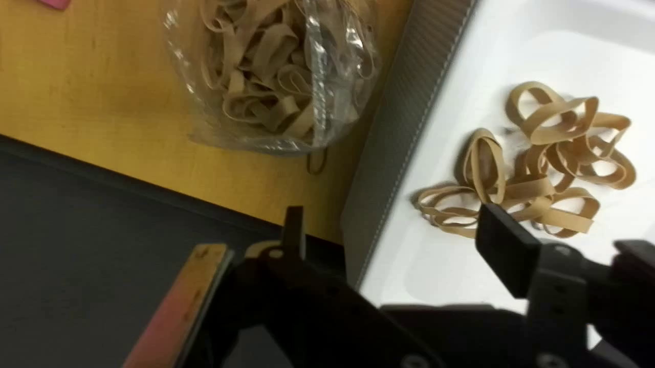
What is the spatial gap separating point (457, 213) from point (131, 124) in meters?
0.411

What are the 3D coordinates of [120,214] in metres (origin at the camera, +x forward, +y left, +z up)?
(0.553, 0.305, -0.044)

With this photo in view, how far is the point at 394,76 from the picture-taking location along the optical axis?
1.323 ft

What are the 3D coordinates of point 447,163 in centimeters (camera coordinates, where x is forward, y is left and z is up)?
(30.6, -9.8, 1.7)

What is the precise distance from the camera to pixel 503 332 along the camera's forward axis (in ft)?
0.303

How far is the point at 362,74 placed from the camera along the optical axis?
312 millimetres

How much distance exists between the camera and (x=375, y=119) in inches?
17.64

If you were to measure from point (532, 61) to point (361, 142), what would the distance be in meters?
0.237

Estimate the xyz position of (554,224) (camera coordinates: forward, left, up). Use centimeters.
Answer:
(30.7, -18.5, -3.2)

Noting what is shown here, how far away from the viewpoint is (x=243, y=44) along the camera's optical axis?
0.995ft

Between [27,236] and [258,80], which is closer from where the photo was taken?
[258,80]

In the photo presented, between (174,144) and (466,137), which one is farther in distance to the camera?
(174,144)

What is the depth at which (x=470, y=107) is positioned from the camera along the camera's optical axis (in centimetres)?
28.2

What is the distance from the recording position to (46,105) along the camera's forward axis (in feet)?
1.568

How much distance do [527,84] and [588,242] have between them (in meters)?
0.169

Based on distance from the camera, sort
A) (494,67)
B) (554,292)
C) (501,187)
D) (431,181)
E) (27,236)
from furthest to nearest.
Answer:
(27,236)
(431,181)
(501,187)
(494,67)
(554,292)

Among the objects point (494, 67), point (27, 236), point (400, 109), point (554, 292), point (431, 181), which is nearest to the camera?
point (554, 292)

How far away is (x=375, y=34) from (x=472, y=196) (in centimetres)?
19.2

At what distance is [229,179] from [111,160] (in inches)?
6.35

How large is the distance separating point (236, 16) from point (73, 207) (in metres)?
0.414

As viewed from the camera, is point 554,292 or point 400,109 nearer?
point 554,292

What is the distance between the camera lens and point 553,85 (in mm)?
276

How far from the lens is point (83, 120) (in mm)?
485
